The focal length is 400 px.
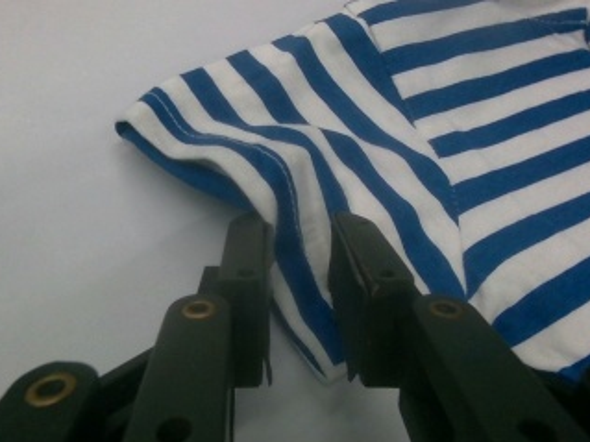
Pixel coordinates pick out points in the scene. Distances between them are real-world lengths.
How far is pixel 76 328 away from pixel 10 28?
0.126m

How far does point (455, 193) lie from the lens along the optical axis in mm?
120

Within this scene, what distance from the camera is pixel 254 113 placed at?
122mm

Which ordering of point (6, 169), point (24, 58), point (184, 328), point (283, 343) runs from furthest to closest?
point (24, 58) > point (6, 169) > point (283, 343) > point (184, 328)

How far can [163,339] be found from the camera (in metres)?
0.059

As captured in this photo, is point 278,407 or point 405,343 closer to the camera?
point 405,343

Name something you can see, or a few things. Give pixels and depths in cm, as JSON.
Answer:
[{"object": "sleeve", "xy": [237, 139], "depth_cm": 10.8}]

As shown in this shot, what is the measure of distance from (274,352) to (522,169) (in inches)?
4.16

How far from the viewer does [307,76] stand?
13.3cm

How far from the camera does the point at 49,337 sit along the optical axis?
9.7 cm

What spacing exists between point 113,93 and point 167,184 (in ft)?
0.147

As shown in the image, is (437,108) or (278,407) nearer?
(278,407)

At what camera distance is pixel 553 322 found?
0.102 meters

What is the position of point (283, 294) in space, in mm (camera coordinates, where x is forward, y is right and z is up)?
(94, -3, -17)

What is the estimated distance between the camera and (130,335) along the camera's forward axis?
100 millimetres

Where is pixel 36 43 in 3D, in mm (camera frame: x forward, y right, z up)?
(145, -99, 68)

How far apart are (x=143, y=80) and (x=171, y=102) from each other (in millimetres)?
40

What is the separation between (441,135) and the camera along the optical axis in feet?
0.447
